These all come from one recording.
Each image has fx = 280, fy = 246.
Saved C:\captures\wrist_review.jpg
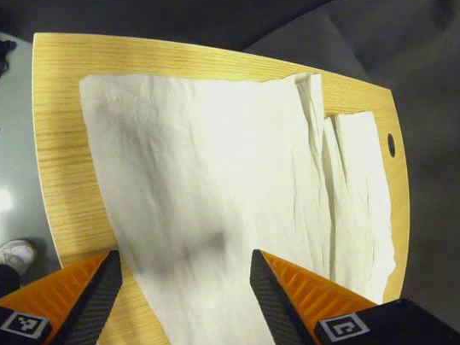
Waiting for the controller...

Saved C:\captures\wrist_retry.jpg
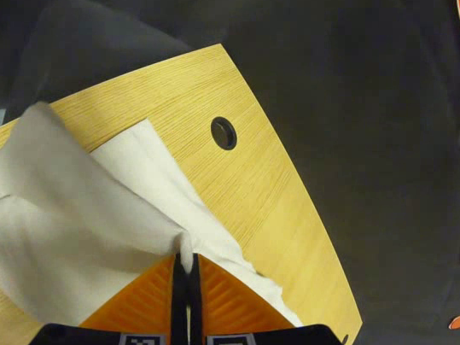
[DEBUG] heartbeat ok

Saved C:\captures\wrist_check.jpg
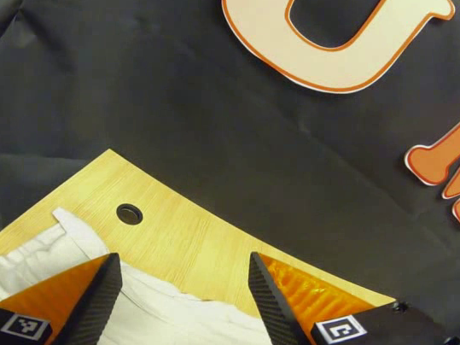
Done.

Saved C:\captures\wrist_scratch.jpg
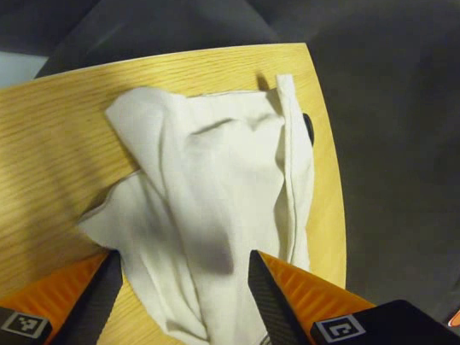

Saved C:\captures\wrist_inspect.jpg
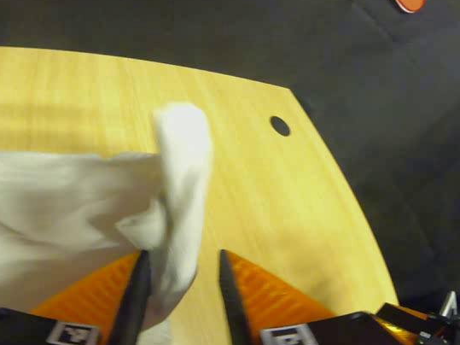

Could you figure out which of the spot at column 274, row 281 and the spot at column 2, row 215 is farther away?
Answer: In this photo, of the spot at column 274, row 281 and the spot at column 2, row 215, the more distant one is the spot at column 2, row 215.
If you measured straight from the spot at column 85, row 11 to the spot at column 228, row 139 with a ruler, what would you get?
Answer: The spot at column 85, row 11 and the spot at column 228, row 139 sit about 0.330 m from each other.
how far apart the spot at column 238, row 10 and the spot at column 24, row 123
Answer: A string stretched from the spot at column 238, row 10 to the spot at column 24, row 123 would measure 0.384 m.
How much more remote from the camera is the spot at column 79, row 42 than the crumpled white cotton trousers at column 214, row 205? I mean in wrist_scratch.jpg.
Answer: Compared with the crumpled white cotton trousers at column 214, row 205, the spot at column 79, row 42 is farther from the lens by 0.247 m.
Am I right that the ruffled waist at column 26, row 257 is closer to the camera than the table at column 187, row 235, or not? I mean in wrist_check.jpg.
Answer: Yes
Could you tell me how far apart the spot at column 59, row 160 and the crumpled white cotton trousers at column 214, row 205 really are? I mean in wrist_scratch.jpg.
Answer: The spot at column 59, row 160 and the crumpled white cotton trousers at column 214, row 205 are 0.111 m apart.
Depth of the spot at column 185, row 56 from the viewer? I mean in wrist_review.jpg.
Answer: Relative to the camera, the spot at column 185, row 56 sits at a depth of 0.218 m.
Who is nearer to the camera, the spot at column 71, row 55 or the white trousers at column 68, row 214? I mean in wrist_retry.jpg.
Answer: Comparing the spot at column 71, row 55 with the white trousers at column 68, row 214, the nearer to the camera is the white trousers at column 68, row 214.
